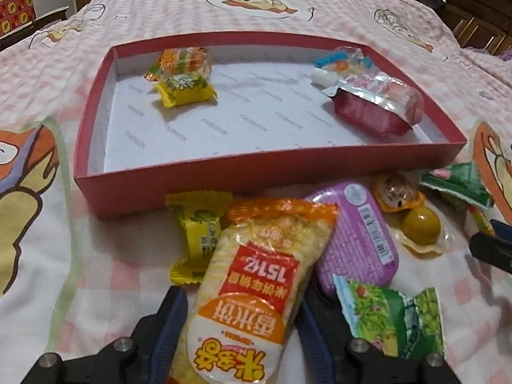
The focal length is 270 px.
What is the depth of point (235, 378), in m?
0.09
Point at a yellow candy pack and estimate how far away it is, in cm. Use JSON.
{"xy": [183, 88], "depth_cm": 16.6}
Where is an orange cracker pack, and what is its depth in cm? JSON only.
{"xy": [224, 370], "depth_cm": 8.6}
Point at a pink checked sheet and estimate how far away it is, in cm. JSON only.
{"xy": [12, 270], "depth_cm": 10.8}
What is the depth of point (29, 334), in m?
0.09
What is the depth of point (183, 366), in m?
0.09
